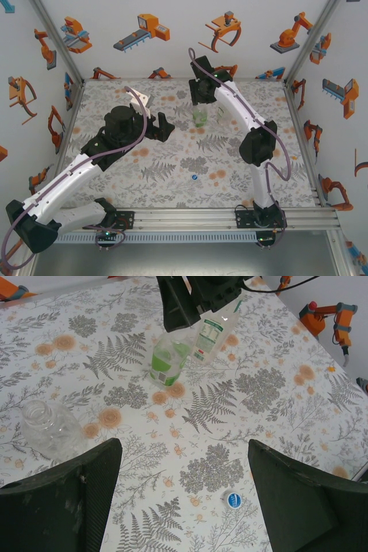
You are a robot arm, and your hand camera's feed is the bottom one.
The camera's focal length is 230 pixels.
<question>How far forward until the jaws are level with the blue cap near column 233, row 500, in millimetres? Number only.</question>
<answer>61</answer>
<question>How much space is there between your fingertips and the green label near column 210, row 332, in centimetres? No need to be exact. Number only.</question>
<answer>34</answer>
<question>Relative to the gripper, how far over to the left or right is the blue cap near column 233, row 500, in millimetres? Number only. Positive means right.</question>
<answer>91</answer>
